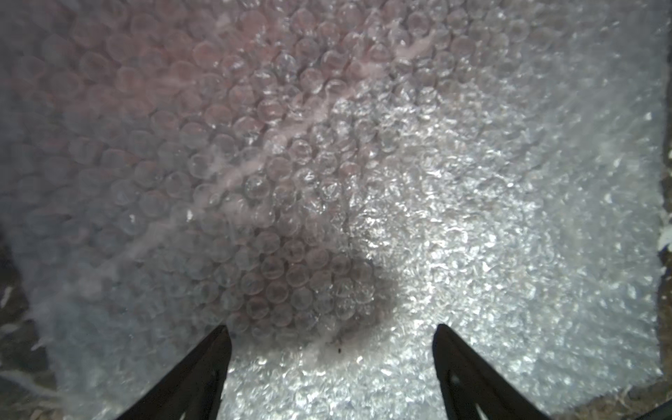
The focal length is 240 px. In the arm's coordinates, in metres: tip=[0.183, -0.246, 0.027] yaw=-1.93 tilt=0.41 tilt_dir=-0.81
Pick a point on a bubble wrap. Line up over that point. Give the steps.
Bubble wrap: at (330, 175)
Where the gripper would land: (324, 314)
Error right in the image ≈ 0.003 m
Error up in the image ≈ 0.061 m
Image right, in the arm's axes = (cos(yaw), sin(yaw)) = (cos(-1.93), sin(-1.93)) = (-0.352, -0.936)
Image up, in the arm's axes = (-sin(yaw), cos(yaw)) = (0.936, -0.352)
Move = error right × image right + error up × image up = 0.003 × (-0.352, -0.936) + 0.061 × (0.936, -0.352) = (0.056, -0.024) m
Target = tip + move = (0.183, -0.246) + (0.056, -0.024) = (0.239, -0.270) m
Distance to move = √(0.056² + (-0.024)²) = 0.061 m
Lined up already (within 0.02 m)? 0.061 ≥ 0.02, so no
